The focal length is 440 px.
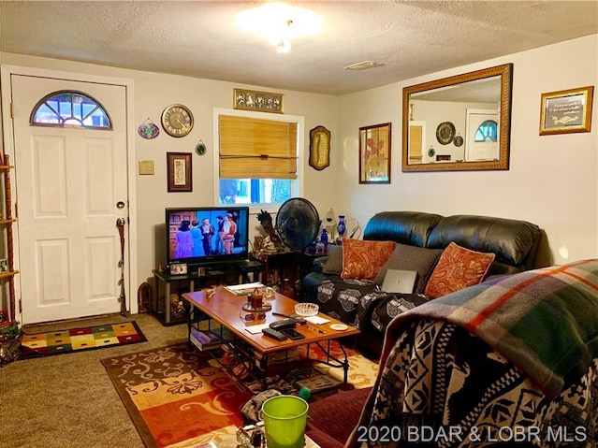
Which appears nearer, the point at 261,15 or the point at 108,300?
the point at 261,15

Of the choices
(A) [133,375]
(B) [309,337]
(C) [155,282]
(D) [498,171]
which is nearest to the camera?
(B) [309,337]

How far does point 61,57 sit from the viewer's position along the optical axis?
150 inches

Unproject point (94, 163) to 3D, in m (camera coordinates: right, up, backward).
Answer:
(-1.91, 0.57, -4.11)

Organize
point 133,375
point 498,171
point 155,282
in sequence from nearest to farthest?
point 133,375
point 498,171
point 155,282

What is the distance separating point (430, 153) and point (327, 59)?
1367 millimetres

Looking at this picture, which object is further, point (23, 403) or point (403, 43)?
point (403, 43)

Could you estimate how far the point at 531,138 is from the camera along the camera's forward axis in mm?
3428

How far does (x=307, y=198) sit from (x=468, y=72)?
2307 mm

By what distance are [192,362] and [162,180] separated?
2.00m

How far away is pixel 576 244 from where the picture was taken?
10.4 ft

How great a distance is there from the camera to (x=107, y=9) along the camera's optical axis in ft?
8.73

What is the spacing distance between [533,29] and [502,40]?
270mm

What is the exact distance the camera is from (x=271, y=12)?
2656 mm

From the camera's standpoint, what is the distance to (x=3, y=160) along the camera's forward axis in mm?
3597

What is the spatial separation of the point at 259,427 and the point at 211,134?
3810 mm

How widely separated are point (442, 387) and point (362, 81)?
4173mm

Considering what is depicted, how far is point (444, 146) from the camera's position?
413 cm

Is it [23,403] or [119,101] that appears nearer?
[23,403]

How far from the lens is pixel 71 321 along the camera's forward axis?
408 centimetres

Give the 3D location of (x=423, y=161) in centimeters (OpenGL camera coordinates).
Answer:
(123, 62, -434)

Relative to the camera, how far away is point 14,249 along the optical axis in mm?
3796

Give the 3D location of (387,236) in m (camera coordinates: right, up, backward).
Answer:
(0.85, -0.12, -4.19)
